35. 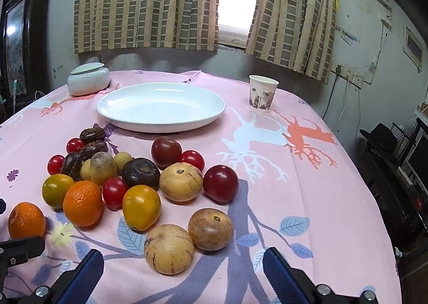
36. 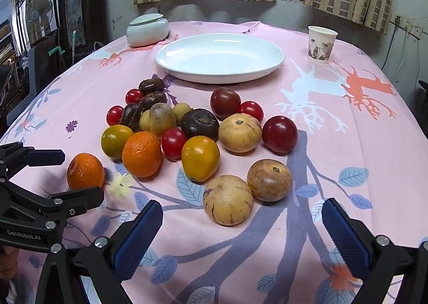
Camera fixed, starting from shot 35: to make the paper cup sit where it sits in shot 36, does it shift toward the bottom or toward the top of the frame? Toward the top.
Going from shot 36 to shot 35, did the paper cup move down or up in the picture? Down.
